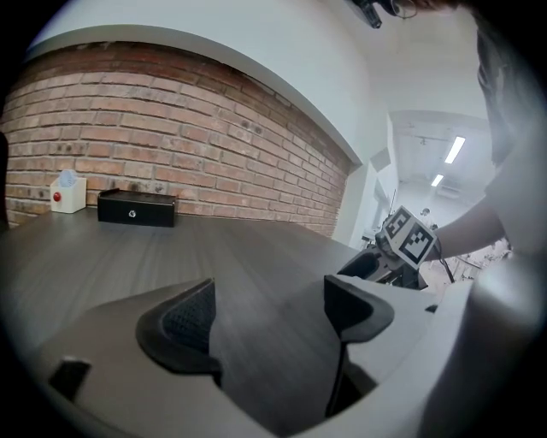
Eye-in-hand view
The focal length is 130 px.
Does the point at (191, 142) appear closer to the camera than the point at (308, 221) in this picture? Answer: Yep
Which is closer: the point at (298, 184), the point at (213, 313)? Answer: The point at (213, 313)
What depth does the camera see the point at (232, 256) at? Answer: 28.0 cm
